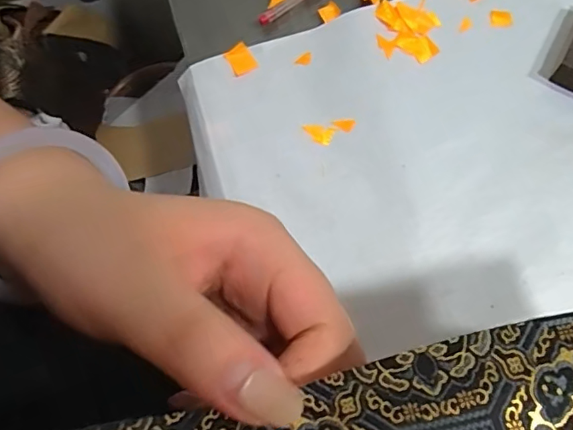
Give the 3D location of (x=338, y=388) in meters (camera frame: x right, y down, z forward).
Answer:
(0.015, 0.048, 0.141)

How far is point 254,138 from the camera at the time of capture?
0.384 metres

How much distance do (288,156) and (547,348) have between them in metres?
0.266

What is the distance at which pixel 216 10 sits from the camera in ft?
1.407

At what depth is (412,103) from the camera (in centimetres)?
36.7

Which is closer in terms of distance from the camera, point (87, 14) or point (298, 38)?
point (298, 38)

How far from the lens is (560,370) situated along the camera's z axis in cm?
13.0

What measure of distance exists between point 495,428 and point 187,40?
369 millimetres

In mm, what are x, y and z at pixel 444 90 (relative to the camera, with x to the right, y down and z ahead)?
(121, -94, 369)

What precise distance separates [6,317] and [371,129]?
25.2 centimetres

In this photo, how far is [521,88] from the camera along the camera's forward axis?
0.367m

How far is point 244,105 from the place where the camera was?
0.392 meters

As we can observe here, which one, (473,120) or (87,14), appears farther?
(87,14)

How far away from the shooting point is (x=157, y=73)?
93.2 centimetres

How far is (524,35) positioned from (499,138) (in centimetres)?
9.3

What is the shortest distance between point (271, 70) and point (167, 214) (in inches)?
9.68

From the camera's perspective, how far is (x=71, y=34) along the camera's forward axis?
870 millimetres

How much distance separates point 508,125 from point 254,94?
0.634 ft

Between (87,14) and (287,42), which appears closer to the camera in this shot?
(287,42)

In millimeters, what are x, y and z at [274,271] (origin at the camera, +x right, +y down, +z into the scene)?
(-3, 18, 169)

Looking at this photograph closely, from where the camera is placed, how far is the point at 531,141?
35.8 centimetres
